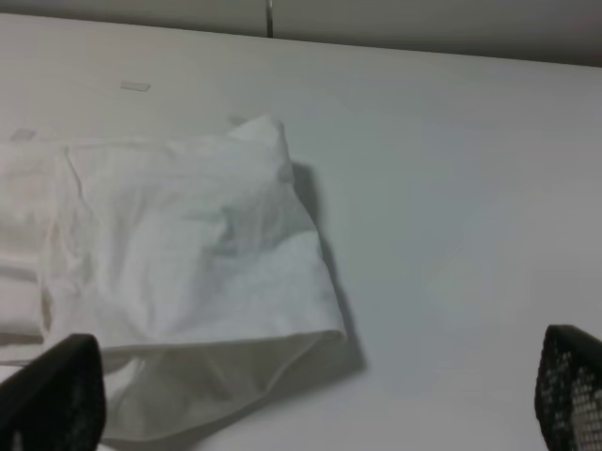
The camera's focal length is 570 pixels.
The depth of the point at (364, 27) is 25.5 in.
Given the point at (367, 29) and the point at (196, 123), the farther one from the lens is the point at (367, 29).
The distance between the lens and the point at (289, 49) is 25.1 in.
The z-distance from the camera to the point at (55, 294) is 15.0 in.
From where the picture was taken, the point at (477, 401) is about 15.4 in away.
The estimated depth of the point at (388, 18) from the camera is 25.0 in.
